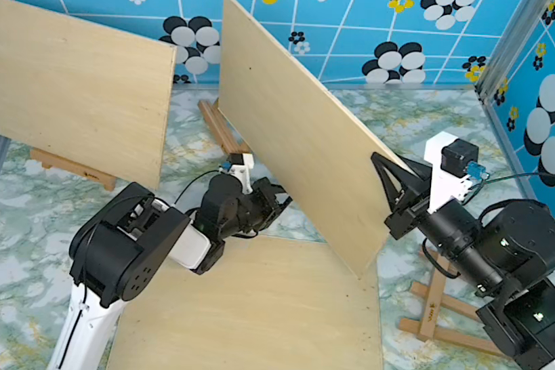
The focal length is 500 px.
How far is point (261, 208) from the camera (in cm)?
89.7
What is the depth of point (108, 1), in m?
1.094
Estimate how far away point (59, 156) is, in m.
1.029
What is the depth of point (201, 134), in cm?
113.6
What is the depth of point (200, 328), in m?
0.856
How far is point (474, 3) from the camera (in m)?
1.091
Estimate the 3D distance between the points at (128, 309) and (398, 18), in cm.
83.7
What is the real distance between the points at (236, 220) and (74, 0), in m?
0.604
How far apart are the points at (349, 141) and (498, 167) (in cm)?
41.0
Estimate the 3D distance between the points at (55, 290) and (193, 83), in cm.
59.8
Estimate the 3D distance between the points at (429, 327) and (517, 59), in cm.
67.7
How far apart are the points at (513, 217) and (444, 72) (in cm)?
81.1
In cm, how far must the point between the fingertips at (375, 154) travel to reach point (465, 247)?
15.4
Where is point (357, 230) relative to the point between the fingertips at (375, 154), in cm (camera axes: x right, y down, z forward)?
0.4, 12.0, 10.0
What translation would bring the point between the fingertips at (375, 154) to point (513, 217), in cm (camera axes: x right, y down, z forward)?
8.9, 5.6, -15.8
